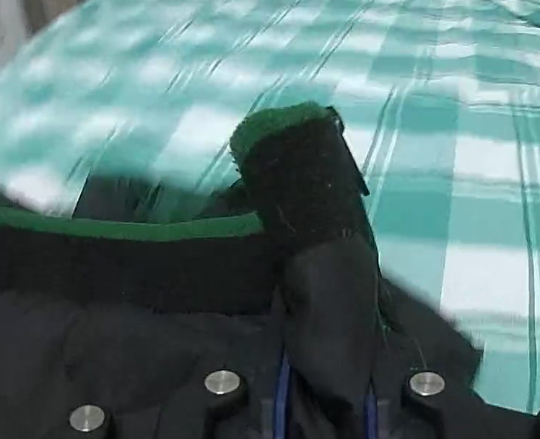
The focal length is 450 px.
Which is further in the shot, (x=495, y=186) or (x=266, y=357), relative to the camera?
(x=495, y=186)

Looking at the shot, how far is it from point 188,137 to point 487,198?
373 mm

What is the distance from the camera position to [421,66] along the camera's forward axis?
0.652m

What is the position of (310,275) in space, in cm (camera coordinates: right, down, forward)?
(0.9, 1.3, 10.3)

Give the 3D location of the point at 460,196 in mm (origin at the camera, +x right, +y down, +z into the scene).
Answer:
(195, -22, 428)

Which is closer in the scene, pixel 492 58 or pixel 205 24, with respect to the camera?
pixel 492 58

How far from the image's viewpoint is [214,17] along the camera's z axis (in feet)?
3.085

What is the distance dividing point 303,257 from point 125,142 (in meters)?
0.528

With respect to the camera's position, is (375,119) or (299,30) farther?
(299,30)

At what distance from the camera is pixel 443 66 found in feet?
2.121

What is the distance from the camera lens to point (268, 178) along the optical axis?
0.360 ft

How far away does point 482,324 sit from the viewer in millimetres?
320

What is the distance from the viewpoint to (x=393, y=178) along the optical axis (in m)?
0.463

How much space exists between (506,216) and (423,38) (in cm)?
49.0

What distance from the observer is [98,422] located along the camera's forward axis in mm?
69

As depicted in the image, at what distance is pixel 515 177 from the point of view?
433 millimetres

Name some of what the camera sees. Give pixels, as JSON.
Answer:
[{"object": "green-edged collar", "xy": [114, 233]}, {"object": "jacket", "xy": [42, 314]}]

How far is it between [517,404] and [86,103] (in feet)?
2.399
